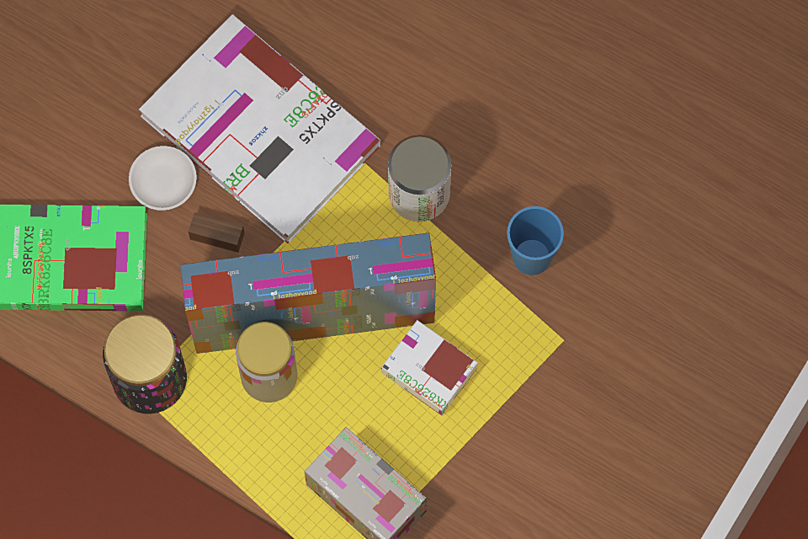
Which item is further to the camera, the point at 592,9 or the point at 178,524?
the point at 178,524

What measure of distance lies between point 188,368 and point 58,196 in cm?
26.8

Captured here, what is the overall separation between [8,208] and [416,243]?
1.702 feet

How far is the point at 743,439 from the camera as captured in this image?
11.019ft

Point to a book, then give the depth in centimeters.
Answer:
(260, 128), 344.4 centimeters

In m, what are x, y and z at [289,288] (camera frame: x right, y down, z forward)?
(-0.129, 0.021, 3.221)

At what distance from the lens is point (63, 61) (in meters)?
3.498

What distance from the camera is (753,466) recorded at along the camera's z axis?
113.16 inches

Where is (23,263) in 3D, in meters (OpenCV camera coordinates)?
(-0.451, -0.007, 3.395)

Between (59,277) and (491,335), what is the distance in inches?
20.30

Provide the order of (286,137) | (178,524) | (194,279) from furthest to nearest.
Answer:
1. (178,524)
2. (286,137)
3. (194,279)

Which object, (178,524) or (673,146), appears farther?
(178,524)

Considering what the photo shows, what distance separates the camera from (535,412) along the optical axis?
3.368m

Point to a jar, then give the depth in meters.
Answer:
(266, 362), 3.252 meters

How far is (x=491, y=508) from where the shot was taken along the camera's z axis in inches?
131.29

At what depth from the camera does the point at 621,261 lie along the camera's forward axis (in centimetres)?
342.3

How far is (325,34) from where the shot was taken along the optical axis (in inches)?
138.12

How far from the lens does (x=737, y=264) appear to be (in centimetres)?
342.1

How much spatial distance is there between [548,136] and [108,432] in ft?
3.224
